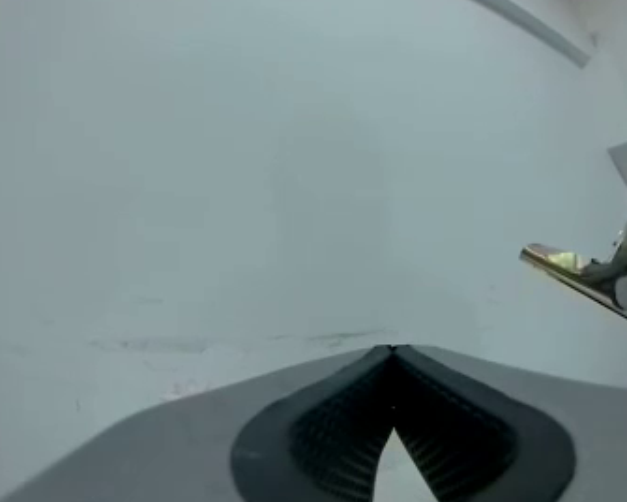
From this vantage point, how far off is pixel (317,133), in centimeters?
52.2 cm.
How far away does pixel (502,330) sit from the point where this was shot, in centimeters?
56.4 cm.
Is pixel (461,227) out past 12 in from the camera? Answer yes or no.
Yes.
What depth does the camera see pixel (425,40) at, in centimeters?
59.9 cm.
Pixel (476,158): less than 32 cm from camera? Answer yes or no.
No.
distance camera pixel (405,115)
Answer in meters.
0.564 m.
